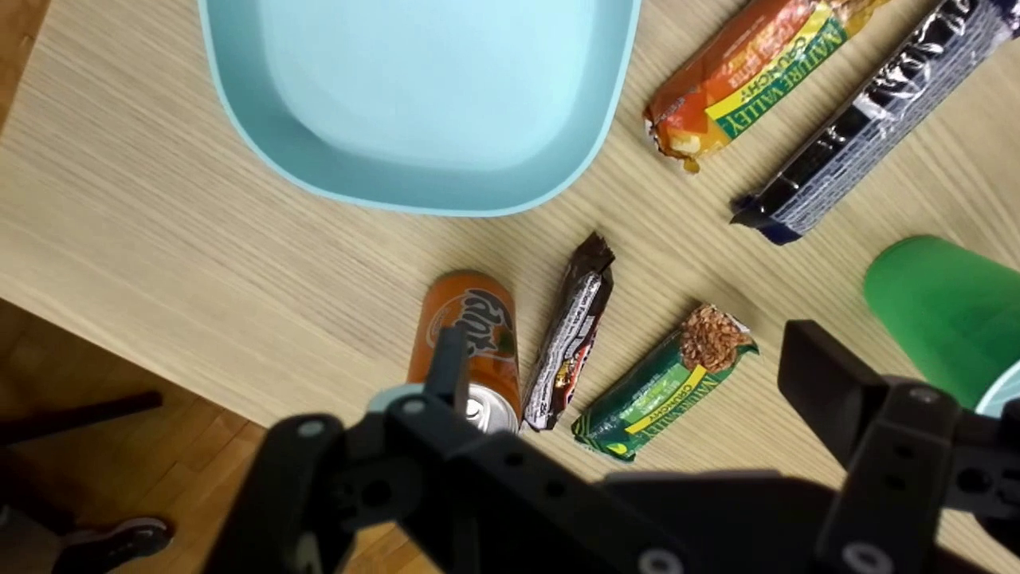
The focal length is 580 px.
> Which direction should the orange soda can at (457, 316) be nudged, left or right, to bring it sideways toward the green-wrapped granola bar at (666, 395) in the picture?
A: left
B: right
B
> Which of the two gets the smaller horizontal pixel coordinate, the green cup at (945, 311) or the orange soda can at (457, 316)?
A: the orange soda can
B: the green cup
A
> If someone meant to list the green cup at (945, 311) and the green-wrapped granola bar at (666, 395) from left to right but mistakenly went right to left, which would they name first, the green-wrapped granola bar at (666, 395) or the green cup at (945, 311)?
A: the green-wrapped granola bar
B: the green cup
B
